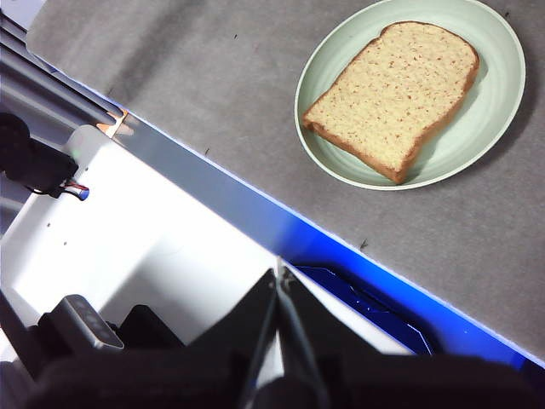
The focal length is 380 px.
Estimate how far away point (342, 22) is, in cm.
42.1
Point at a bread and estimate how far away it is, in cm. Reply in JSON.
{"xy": [405, 84], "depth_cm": 34.2}
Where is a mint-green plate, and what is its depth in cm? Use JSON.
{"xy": [479, 123], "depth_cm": 32.4}
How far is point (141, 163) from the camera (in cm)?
48.4
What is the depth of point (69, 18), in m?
0.659
